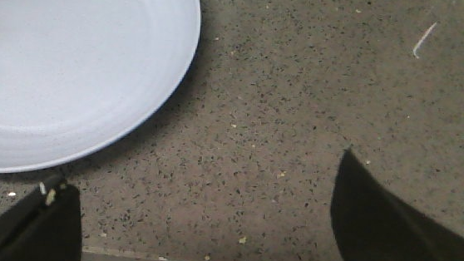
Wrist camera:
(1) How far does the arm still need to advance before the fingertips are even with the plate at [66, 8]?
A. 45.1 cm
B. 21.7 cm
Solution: B. 21.7 cm
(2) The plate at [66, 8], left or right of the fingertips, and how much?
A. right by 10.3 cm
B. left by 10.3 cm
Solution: B. left by 10.3 cm
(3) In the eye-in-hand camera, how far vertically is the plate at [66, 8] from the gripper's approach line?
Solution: up by 1.9 cm
